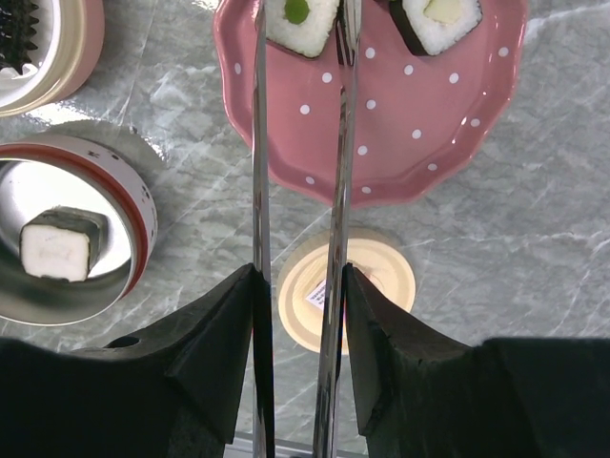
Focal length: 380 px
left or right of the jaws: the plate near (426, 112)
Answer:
Right, as far as I can tell.
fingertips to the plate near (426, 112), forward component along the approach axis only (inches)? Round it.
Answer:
Roughly 6 inches ahead of the tips.
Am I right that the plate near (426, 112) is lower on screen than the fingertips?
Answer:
No.
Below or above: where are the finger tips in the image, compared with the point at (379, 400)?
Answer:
In the image, the finger tips are above the point at (379, 400).
